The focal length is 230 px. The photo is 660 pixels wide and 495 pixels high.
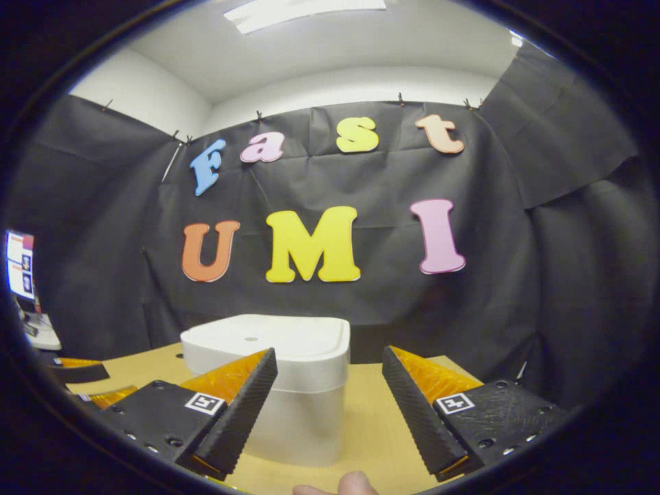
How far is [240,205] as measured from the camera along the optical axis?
0.893 metres

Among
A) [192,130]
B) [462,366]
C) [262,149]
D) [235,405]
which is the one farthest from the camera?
[192,130]

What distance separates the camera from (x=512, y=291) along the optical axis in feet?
1.914

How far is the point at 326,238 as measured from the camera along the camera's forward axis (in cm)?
79.1

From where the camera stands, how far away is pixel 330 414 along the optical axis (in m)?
0.172

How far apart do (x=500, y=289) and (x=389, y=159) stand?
72.3 cm

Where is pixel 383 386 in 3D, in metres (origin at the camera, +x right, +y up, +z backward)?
(0.158, -0.457, -0.503)

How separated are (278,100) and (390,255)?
1.482 m

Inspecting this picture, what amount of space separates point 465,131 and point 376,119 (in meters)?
0.420

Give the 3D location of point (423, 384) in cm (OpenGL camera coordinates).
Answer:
(4.9, -8.2, -8.6)

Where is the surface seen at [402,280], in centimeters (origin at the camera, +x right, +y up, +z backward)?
(24.4, -12.3, -69.9)

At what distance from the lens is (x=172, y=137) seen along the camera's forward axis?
102.0cm

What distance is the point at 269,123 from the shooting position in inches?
38.47

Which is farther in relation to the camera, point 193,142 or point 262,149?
point 193,142

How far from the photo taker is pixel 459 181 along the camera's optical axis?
0.690 metres

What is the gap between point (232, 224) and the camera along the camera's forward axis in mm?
880

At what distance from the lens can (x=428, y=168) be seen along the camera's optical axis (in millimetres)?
754

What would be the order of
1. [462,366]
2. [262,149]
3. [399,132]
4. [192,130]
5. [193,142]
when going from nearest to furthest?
1. [462,366]
2. [399,132]
3. [262,149]
4. [193,142]
5. [192,130]

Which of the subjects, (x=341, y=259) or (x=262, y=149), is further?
(x=262, y=149)

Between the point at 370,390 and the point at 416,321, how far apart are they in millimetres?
311

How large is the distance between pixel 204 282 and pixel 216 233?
9.91 inches

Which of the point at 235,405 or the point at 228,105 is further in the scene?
the point at 228,105

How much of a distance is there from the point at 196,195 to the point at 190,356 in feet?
3.419
